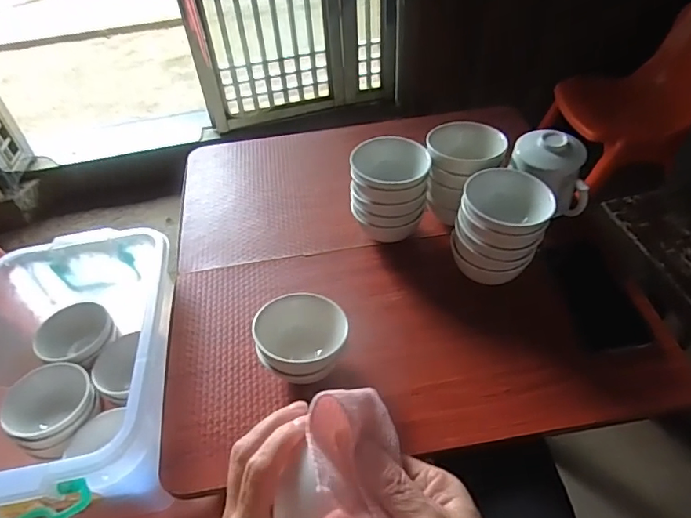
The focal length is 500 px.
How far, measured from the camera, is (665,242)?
2.286 feet

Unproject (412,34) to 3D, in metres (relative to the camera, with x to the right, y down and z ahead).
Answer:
(0.191, -0.643, 1.440)

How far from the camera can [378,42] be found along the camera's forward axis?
1.501 m

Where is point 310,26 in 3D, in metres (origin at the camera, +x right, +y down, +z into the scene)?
(-0.097, -0.659, 1.430)

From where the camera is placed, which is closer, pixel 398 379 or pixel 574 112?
pixel 398 379

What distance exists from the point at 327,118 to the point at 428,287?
112.5 centimetres

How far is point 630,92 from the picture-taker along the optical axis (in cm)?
126.6

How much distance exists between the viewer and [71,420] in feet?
1.938

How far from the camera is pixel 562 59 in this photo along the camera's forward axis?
130.6 cm

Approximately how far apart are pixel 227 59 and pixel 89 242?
3.077 ft

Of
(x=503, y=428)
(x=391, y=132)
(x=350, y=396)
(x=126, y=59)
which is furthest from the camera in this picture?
(x=126, y=59)

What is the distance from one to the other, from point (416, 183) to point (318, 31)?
1004 mm

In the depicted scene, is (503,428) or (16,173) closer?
(503,428)

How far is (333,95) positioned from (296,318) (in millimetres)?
1185

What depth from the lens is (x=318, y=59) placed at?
1.501 meters

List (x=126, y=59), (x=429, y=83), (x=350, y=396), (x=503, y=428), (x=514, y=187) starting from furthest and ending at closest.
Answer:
(x=126, y=59)
(x=429, y=83)
(x=514, y=187)
(x=503, y=428)
(x=350, y=396)

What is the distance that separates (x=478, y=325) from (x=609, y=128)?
924 millimetres

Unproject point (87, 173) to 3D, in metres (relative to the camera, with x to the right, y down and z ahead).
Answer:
(-0.786, -0.260, 1.541)

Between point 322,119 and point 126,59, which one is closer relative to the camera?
point 322,119

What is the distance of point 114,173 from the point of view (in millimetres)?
1580

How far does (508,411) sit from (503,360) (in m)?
0.059

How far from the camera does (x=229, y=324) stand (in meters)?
0.616

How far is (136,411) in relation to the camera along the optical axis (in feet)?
1.573
